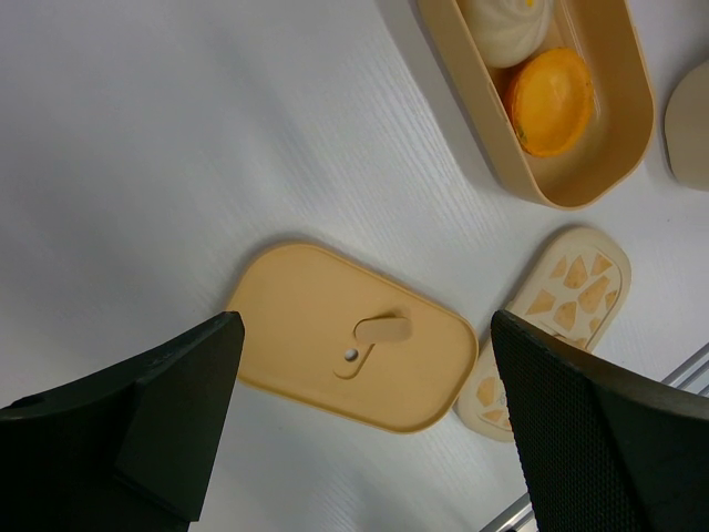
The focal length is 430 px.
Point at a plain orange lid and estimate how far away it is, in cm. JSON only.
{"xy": [300, 321], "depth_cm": 28.0}
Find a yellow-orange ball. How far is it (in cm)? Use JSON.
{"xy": [551, 99], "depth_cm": 26.8}
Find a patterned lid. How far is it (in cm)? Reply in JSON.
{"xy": [565, 293], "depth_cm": 34.1}
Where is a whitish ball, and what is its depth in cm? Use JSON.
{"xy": [504, 27], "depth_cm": 23.6}
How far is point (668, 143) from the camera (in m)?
0.34
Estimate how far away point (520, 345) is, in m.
0.12
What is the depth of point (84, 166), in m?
0.22
